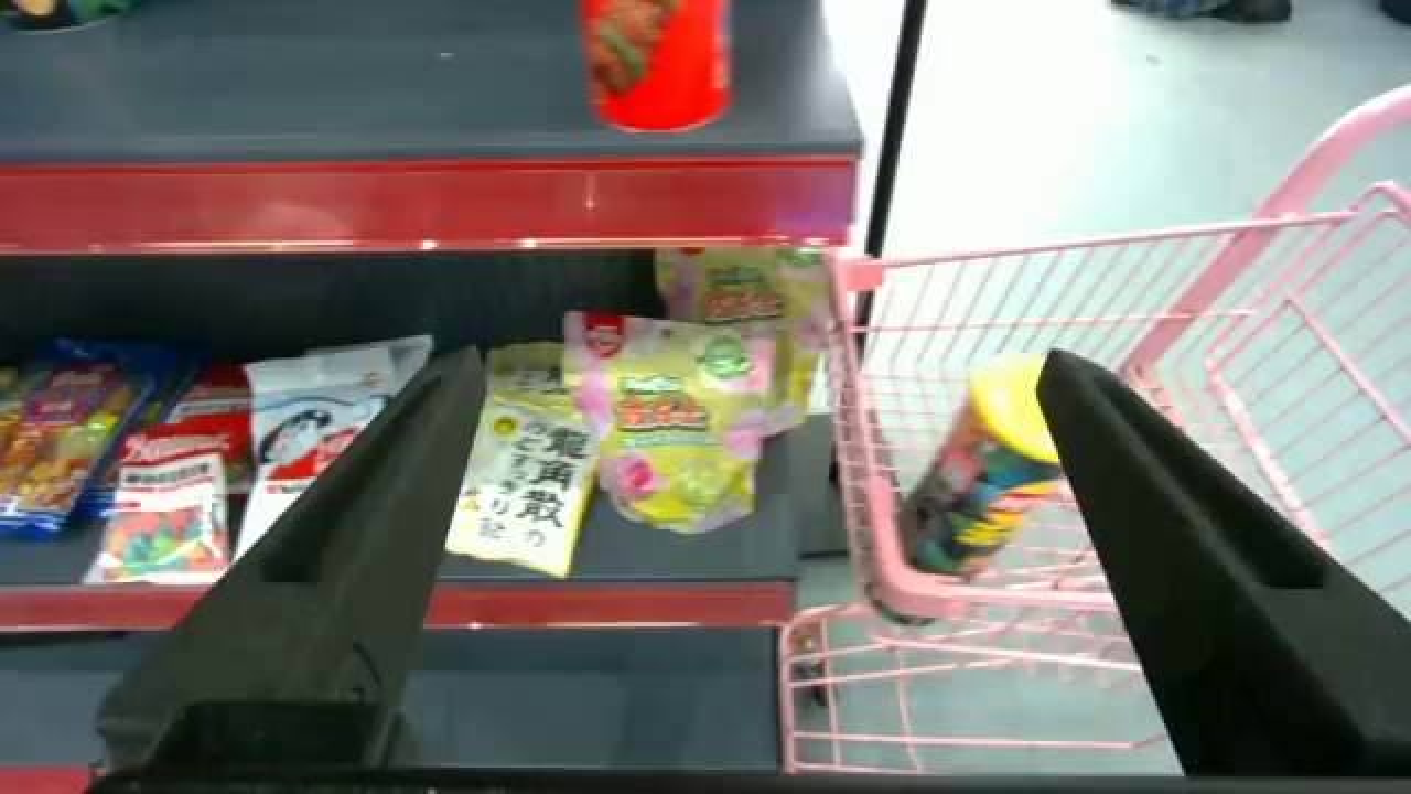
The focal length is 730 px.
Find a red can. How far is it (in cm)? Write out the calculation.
Location: (653, 40)
Edge pixels: (587, 65), (728, 65)
Apparent span = 728 − 587 = 141 px
Real span ≈ 6.3 cm
Depth = focal length × real span ÷ apparent span = 730 × 6.3 ÷ 141 = 32.6 cm
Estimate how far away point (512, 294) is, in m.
0.759
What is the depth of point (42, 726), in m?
0.952
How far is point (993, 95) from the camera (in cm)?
238.6
